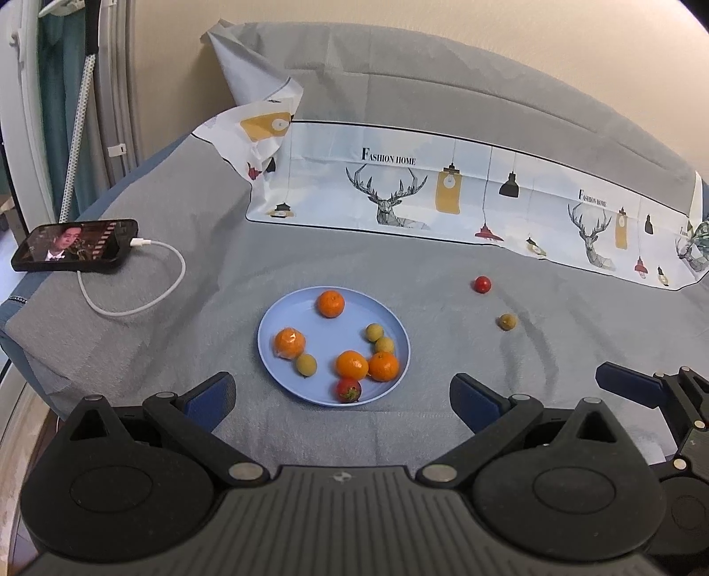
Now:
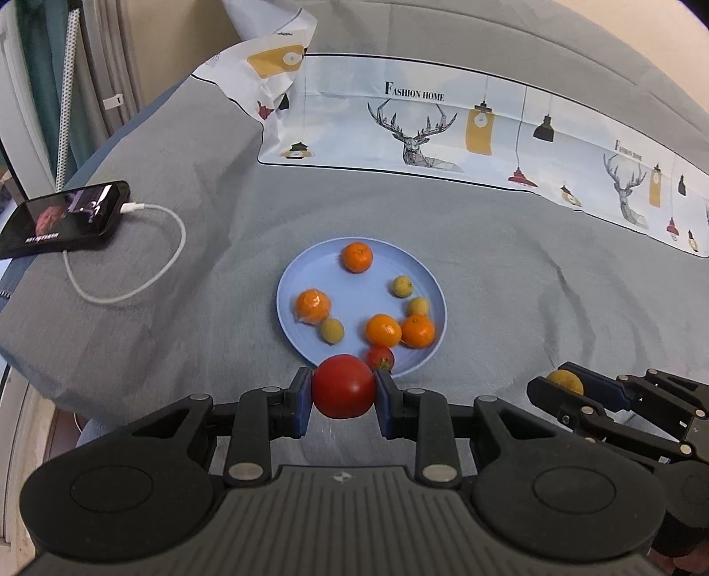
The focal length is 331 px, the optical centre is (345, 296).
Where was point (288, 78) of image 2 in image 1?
[276, 142]
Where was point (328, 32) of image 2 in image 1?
[313, 100]
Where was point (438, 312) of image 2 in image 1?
[403, 351]
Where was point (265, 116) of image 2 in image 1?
[253, 177]
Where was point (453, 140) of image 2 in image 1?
[423, 201]
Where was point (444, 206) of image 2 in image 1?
[413, 261]
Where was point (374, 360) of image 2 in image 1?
[343, 389]
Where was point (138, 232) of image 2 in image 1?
[142, 264]
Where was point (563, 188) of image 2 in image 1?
[528, 240]
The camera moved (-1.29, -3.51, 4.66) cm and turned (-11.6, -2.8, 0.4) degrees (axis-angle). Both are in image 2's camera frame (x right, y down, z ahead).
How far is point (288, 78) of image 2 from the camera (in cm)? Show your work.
Same point in image 1: (276, 142)
Lens distortion: too large to triangulate
Depth ≈ 53.8 cm
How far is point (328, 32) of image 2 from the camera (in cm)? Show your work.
Same point in image 1: (313, 100)
Lens distortion: too large to triangulate
Depth ≈ 49.2 cm
